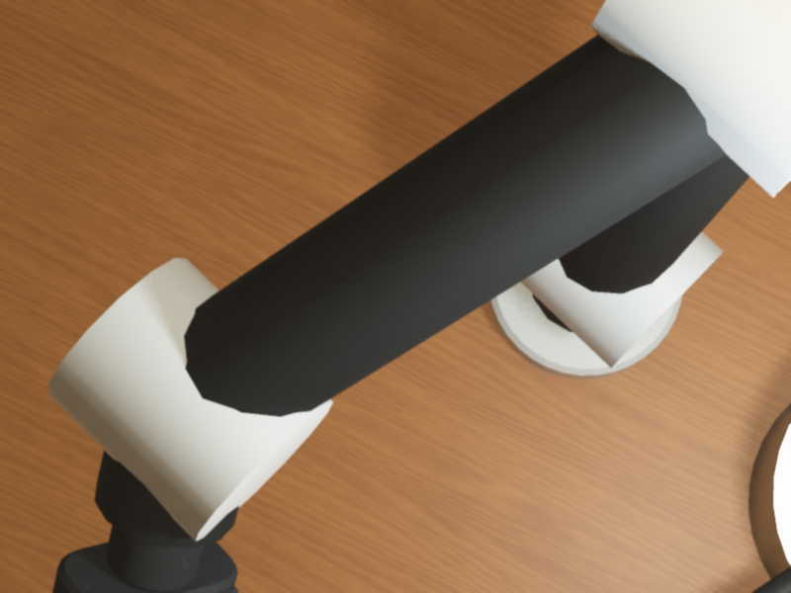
What is the distance between the camera and point (x=662, y=179)?
[A] 133.1cm [B] 195.7cm [C] 61.6cm [D] 90.6cm
Answer:
[D] 90.6cm
Check whether the distance from the camera to point (x=784, y=557) exceeds 60cm.
[A] Yes [B] No
Answer:
[A] Yes
distance from camera to point (x=688, y=214)?
[A] 187.6cm [B] 104.2cm
Answer:
[B] 104.2cm
Camera-wise, point (x=87, y=409) or point (x=768, y=507), which is closer?
[A] point (x=768, y=507) [B] point (x=87, y=409)
Answer:
[B] point (x=87, y=409)
Distance of point (x=167, y=41) from the lens?
[A] 144.0cm [B] 239.0cm
Answer:
[A] 144.0cm
